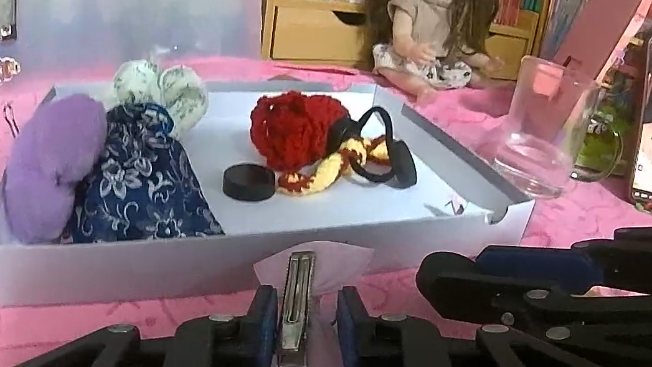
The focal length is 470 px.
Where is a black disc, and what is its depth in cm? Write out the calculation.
Pixel: (248, 183)
Endpoints: (222, 182), (275, 182)
Span in pixels = 275 - 222 = 53 px
Actual span ≈ 3.3 cm
Depth = focal length * actual span / span in pixels = 470 * 3.3 / 53 = 29.3 cm
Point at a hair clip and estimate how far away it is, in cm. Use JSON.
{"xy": [297, 319], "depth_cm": 14.4}
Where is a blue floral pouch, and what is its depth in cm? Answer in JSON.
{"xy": [144, 185], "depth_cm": 21.9}
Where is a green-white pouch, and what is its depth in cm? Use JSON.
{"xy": [169, 89], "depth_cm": 31.7}
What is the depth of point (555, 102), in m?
0.322
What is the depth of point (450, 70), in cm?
60.9
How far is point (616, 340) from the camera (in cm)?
9.9
